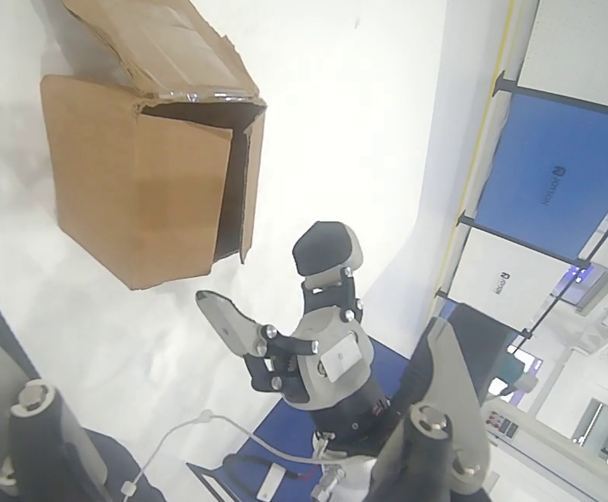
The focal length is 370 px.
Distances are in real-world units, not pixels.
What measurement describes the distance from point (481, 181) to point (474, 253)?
0.956 meters

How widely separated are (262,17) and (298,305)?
34.2cm

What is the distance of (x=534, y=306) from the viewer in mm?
4433

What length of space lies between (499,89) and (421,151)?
3089 mm

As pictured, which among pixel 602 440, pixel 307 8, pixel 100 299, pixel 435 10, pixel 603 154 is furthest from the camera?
pixel 602 440

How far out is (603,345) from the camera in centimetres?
621.4

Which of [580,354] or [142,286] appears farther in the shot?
[580,354]

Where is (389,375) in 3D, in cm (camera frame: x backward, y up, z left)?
(-71.8, -23.9, -16.5)

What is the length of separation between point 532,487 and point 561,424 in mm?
1189

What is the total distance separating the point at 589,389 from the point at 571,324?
1.079 m

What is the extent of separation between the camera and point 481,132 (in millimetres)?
3466

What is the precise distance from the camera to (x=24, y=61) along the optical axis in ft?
0.515

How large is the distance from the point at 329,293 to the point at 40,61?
0.223 meters

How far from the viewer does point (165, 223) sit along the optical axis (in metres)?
0.160

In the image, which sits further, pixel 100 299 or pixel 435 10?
pixel 435 10

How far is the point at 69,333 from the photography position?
0.227 metres

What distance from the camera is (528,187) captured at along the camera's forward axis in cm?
360.4

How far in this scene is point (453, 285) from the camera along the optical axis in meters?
5.132

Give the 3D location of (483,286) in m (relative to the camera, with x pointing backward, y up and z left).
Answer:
(-4.786, -0.443, -2.131)

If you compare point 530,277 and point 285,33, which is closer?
point 285,33

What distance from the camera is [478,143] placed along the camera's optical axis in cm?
354.2

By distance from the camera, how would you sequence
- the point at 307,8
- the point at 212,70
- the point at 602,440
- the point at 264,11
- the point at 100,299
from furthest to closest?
1. the point at 602,440
2. the point at 307,8
3. the point at 264,11
4. the point at 100,299
5. the point at 212,70

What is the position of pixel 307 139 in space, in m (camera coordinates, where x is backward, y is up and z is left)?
(-0.370, 0.104, -0.002)
